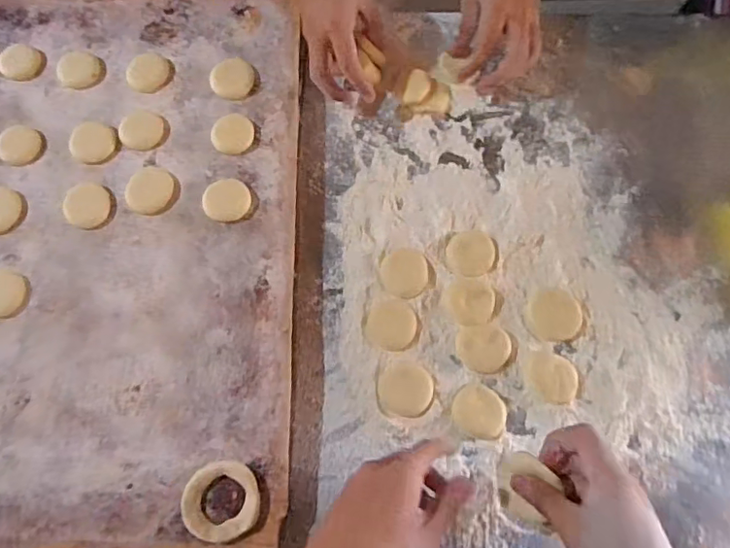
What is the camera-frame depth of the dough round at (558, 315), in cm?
55.3
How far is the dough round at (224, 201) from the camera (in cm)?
58.5
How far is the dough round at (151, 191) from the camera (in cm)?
59.2
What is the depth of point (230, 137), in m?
0.606
